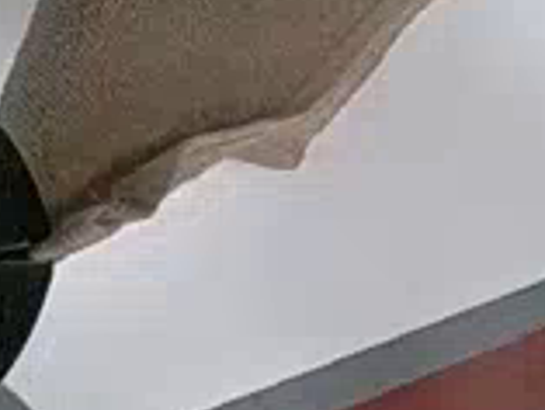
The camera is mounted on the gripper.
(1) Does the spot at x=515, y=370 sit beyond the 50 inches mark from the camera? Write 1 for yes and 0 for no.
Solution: 1
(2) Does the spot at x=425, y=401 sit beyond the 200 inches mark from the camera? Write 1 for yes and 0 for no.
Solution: 0
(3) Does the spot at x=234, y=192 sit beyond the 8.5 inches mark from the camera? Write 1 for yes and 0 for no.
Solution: 1
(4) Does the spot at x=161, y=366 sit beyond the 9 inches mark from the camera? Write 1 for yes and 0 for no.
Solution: 1
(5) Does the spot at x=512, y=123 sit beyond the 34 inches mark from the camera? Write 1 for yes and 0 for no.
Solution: 0
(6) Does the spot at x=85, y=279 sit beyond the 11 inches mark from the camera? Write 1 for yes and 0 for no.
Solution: 1
